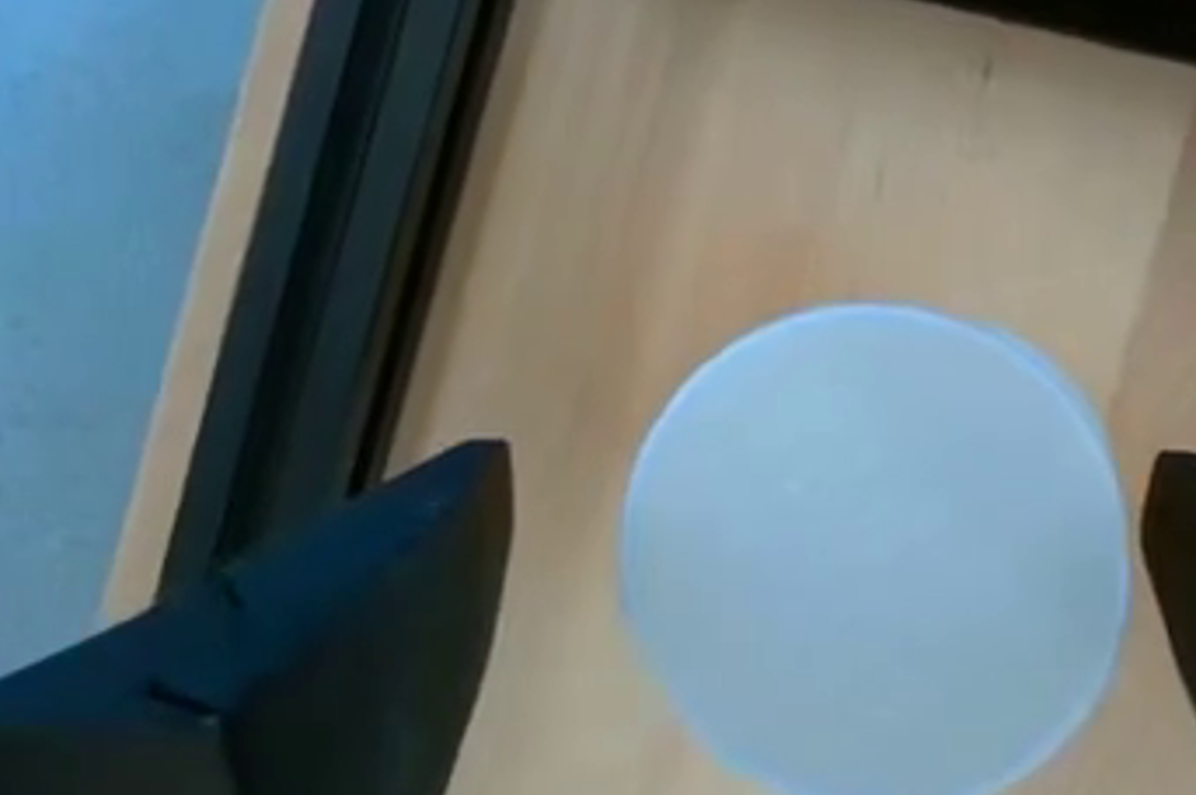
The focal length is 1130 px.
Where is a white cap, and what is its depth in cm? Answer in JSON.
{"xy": [873, 524], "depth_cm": 9.6}
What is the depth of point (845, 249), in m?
0.161
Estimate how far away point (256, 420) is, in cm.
14.6
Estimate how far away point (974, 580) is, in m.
0.096
